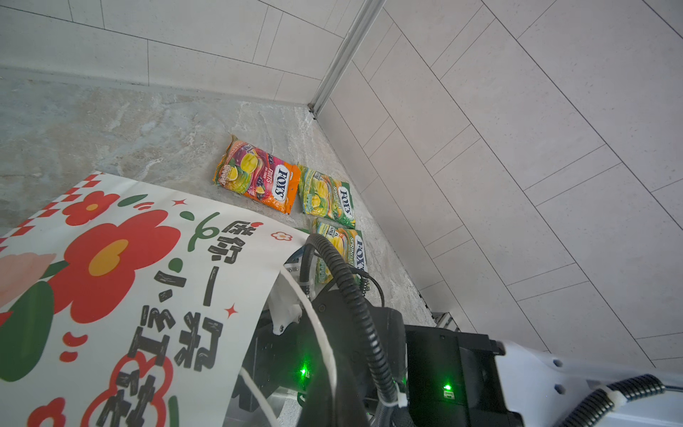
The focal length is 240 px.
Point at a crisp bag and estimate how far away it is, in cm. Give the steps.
Position in the image: (252, 172)
Opposite edges: (222, 158), (296, 189)
Apparent span = sqrt((296 - 222)^2 + (189 - 158)^2) = 80 px
True span ≈ 16.9 cm
Distance = focal length * true span / apparent span = 240 * 16.9 / 80 = 50.7 cm
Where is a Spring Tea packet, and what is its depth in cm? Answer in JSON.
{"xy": [323, 193], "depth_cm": 60.6}
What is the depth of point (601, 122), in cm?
40.8
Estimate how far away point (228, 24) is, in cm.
49.7
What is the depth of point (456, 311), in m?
0.66
